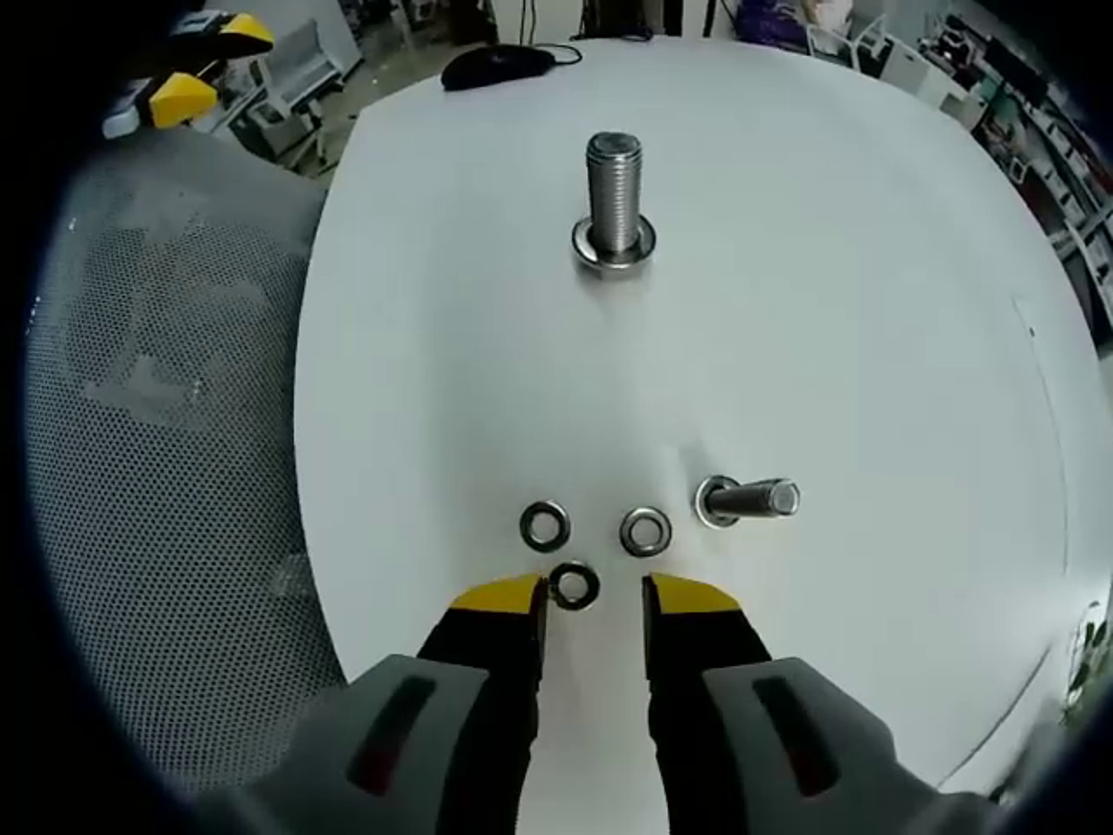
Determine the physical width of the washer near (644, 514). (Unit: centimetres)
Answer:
Just about 2.0 centimetres.
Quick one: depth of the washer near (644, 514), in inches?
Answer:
Depth: 5.2 inches.
